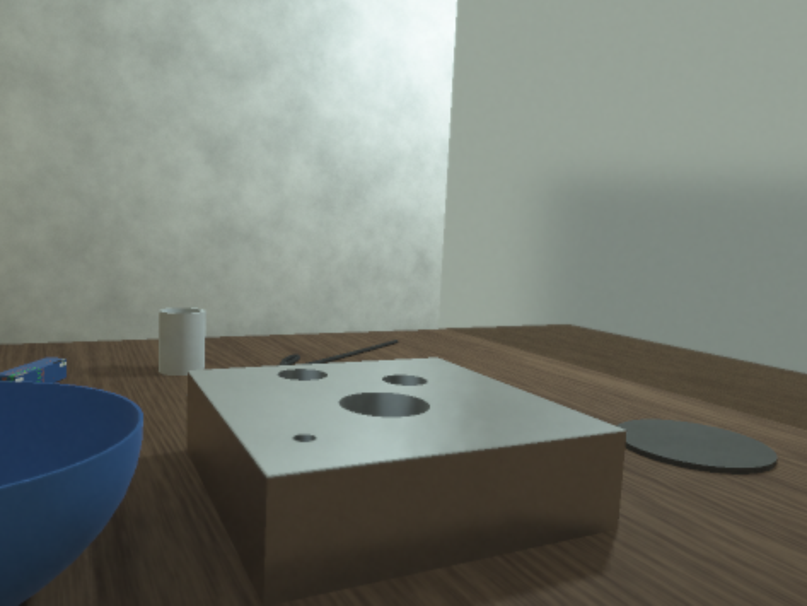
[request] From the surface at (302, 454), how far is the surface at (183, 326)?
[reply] 34.4cm.
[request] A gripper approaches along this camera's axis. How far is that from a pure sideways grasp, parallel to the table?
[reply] 6°.
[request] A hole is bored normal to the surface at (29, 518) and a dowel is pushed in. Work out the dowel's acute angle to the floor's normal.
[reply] 79°.
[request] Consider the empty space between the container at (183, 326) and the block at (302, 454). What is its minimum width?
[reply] 19.0cm.
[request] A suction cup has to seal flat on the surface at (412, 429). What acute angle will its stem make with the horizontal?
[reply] 90°.
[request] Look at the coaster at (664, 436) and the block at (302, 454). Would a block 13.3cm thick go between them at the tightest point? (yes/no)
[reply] No.
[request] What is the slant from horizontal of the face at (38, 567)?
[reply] 57°.
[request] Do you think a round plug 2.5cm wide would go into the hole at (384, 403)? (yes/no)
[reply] Yes.
